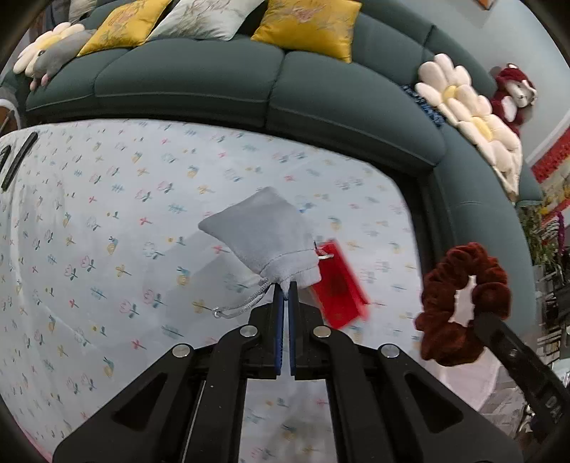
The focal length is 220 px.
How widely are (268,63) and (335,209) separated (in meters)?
0.622

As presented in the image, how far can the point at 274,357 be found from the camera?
6.9cm

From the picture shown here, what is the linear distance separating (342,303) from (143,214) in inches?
9.49

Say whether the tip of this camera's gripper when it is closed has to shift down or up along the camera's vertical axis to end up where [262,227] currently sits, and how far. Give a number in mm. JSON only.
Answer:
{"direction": "up", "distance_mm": 38}

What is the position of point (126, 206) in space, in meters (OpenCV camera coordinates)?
(-0.192, -0.029, 0.212)

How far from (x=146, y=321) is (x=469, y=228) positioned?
800 millimetres

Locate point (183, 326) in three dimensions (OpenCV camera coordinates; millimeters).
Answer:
(-97, 90, 178)

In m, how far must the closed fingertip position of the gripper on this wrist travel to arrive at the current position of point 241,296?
0.092

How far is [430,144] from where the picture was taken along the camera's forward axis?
2.135 ft

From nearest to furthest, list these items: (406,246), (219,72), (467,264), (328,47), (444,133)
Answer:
(467,264) < (406,246) < (219,72) < (328,47) < (444,133)

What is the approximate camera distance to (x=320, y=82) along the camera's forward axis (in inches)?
22.78

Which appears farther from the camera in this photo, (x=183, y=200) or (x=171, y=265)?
(x=183, y=200)

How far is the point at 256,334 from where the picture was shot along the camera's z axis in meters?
0.077

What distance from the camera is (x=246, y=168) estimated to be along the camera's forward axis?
279 mm

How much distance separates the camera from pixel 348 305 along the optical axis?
20.6cm

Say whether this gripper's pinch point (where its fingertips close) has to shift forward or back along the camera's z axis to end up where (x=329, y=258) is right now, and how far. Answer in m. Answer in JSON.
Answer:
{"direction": "forward", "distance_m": 0.084}

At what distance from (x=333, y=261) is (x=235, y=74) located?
0.624 metres

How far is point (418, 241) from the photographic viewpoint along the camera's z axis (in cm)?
91.0

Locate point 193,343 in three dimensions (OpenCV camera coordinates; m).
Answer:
(-0.087, 0.106, 0.173)

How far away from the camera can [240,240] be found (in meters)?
0.142

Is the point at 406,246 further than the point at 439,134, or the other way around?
the point at 439,134

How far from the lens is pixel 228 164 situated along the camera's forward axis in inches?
10.84

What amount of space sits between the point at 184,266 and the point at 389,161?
797 millimetres

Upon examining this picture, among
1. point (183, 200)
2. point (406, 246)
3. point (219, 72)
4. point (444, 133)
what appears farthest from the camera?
point (444, 133)

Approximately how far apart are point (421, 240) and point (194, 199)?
101.6cm

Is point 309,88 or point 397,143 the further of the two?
point 397,143

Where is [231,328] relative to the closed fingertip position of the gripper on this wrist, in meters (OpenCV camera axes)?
(-0.052, 0.058, 0.059)
